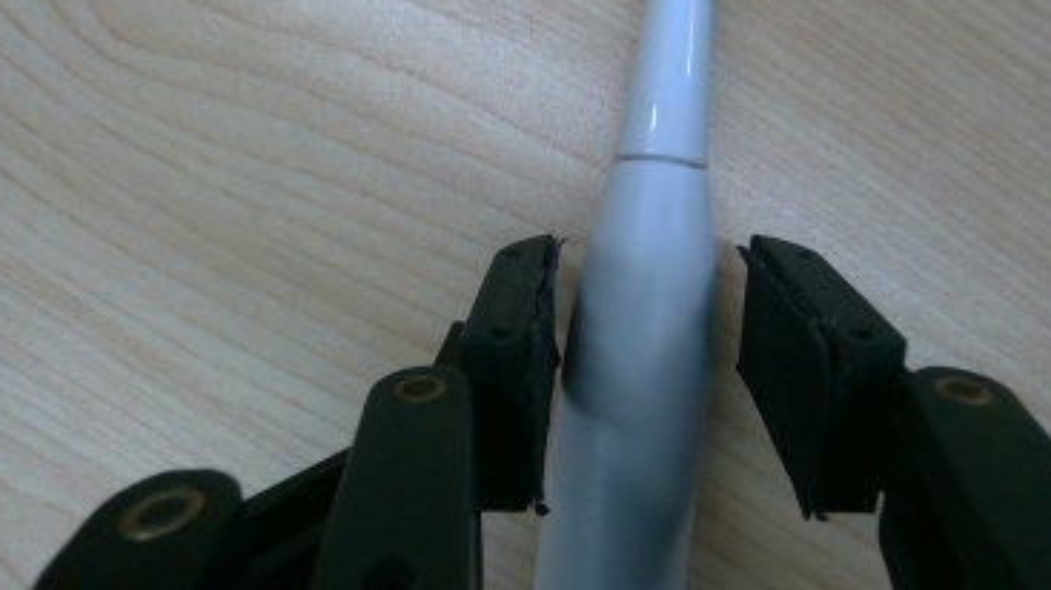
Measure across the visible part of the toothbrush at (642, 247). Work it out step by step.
Real span ≈ 1.7 cm
Opposite edges: (591, 242), (713, 256)
Span in the image = √((713 - 591)² + (256 - 242)²) = 123 px
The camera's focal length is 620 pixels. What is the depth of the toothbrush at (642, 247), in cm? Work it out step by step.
Distance from the camera = focal length × real span / span in the image = 620 × 1.7 / 123 = 8.6 cm
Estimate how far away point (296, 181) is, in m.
0.120
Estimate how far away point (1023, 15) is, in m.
0.114
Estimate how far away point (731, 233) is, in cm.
11.6
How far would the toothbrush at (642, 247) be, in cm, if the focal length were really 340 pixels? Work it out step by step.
Distance from the camera = focal length × real span / span in the image = 340 × 1.7 / 123 = 4.7 cm
